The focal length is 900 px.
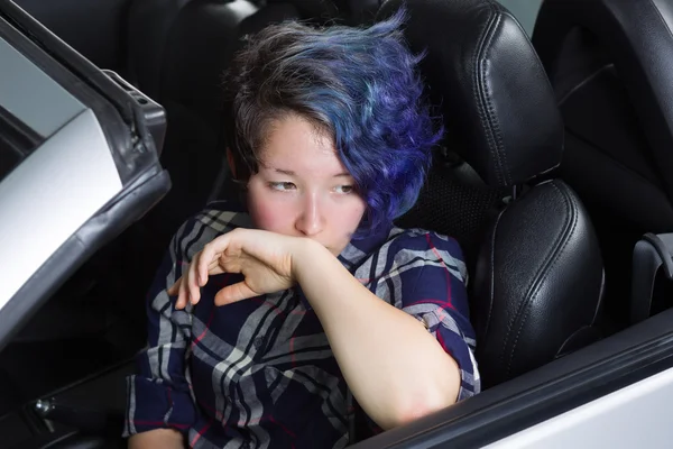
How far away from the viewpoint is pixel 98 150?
31.1 inches

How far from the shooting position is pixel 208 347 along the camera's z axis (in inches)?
55.5

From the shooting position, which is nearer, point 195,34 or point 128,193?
point 128,193

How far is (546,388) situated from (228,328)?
54cm

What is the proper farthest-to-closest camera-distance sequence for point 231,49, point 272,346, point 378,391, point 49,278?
point 231,49, point 272,346, point 378,391, point 49,278

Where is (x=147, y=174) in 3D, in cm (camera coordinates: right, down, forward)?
(-17, -5, 82)

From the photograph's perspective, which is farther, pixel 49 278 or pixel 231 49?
pixel 231 49

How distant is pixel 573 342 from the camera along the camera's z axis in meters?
1.31

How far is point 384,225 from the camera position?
1353mm

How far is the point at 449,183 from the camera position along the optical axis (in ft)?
4.68

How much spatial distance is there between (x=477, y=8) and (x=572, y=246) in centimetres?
37

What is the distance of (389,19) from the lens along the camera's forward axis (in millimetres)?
1358

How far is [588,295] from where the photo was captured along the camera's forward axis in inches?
51.8

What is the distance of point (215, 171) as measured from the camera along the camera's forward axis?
5.99ft

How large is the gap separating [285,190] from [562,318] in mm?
429

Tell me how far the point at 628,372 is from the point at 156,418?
725 mm

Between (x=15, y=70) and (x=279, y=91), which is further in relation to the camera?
(x=279, y=91)

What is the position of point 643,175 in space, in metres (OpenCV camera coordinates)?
(0.54, -0.09, 1.59)

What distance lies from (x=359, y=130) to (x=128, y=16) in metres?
0.97

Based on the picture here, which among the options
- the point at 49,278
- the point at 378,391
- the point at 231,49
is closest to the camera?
the point at 49,278

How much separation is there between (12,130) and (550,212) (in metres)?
0.77

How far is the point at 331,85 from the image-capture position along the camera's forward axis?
4.03ft

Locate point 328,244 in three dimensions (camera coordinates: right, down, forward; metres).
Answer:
(-0.01, 0.03, 1.27)
